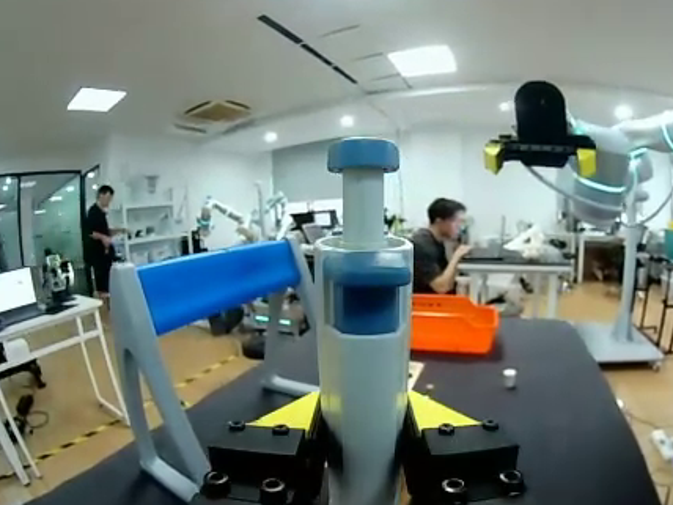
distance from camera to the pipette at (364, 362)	87mm
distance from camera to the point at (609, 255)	4019mm
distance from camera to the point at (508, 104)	3853mm
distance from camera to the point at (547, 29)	1930mm
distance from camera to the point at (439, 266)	2061mm
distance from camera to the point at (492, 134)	4800mm
